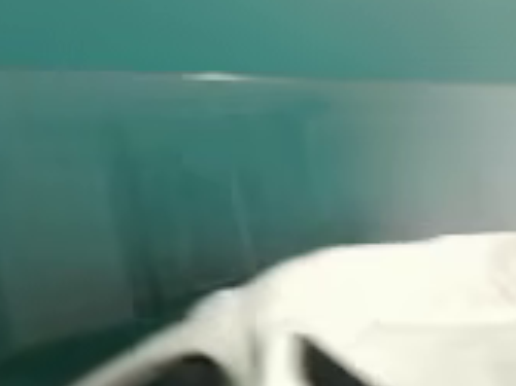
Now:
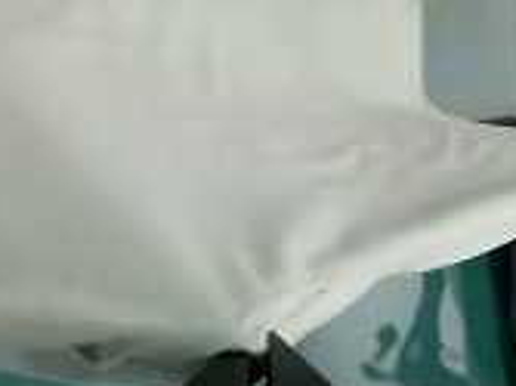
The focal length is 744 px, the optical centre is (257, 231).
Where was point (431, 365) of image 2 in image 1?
out of view
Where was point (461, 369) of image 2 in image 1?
out of view
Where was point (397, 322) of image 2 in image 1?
out of view
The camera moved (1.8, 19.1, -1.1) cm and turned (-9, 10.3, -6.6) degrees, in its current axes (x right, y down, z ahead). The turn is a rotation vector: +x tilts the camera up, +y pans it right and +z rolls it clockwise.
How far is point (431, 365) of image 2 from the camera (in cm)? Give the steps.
In image 1: out of view, so can't triangulate
Estimated depth: about 76.3 cm
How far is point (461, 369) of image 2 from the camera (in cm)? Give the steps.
In image 1: out of view, so can't triangulate
Estimated depth: about 81.6 cm
